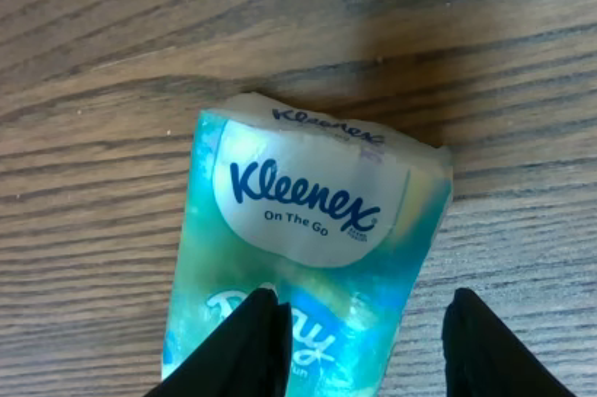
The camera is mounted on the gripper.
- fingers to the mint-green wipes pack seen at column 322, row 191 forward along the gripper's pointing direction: 1 cm.
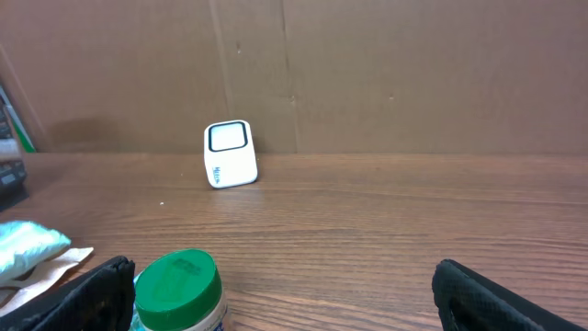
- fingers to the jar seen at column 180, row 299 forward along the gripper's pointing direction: 9 cm.
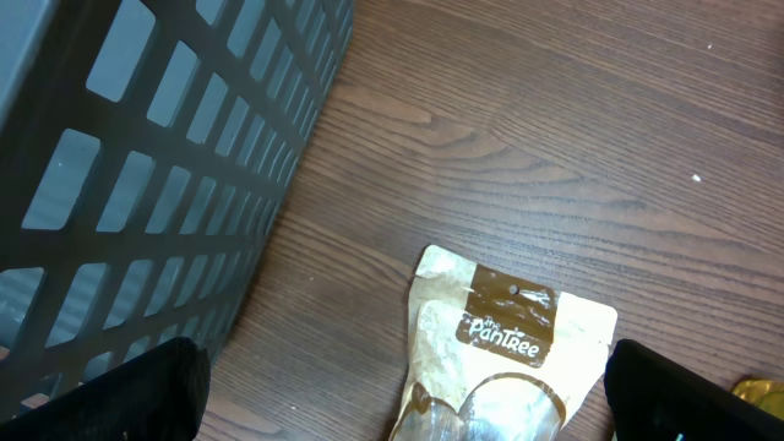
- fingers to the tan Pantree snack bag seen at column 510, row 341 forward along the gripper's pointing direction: 16 cm.
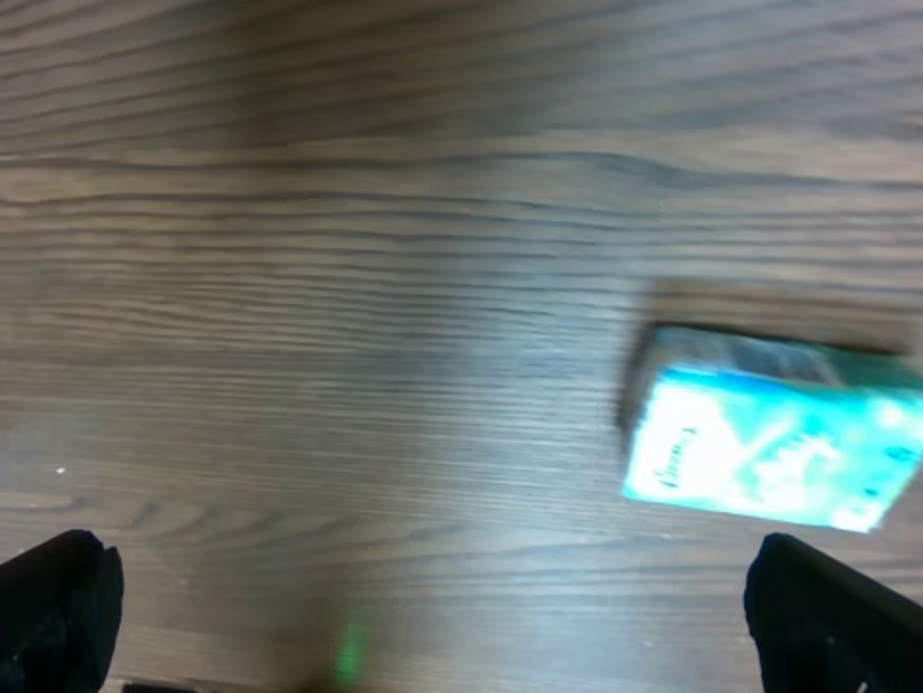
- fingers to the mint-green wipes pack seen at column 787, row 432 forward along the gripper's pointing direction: 7 cm.
